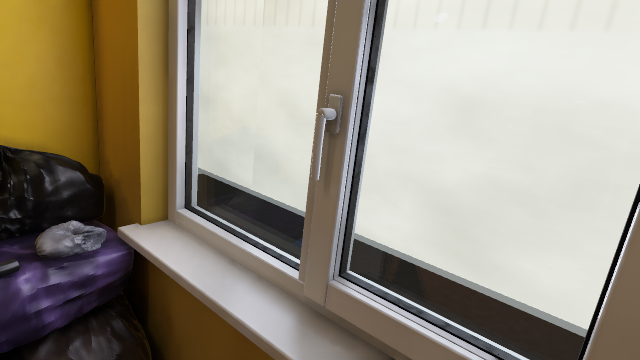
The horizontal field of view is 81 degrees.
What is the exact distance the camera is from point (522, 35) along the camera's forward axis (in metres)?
1.963

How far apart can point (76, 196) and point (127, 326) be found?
41.5 cm

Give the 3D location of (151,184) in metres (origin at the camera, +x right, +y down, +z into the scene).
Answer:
(-0.513, 0.014, 1.148)

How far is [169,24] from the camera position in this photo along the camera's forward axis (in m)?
1.057

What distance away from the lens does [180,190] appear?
1172 millimetres

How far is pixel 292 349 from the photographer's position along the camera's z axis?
715 mm

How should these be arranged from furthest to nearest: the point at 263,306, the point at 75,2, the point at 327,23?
1. the point at 75,2
2. the point at 263,306
3. the point at 327,23

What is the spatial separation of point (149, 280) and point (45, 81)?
673 millimetres

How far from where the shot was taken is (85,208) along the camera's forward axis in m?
1.166

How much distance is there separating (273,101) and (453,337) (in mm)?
2806

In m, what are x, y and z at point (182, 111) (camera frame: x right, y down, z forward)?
(-0.404, -0.201, 1.109)

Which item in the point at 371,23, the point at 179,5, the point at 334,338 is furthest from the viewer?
the point at 179,5

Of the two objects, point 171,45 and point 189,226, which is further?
point 189,226

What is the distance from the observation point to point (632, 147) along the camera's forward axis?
1741 mm

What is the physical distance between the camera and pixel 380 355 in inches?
28.60

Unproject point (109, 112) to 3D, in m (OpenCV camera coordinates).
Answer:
(-0.666, -0.214, 1.192)

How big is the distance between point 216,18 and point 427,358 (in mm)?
3623

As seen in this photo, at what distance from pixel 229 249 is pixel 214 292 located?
0.170 meters

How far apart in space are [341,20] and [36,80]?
0.977 m

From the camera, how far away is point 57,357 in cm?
90.7

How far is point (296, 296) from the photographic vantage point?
2.862ft

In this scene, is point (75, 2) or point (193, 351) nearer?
point (193, 351)

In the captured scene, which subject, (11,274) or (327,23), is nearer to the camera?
(327,23)
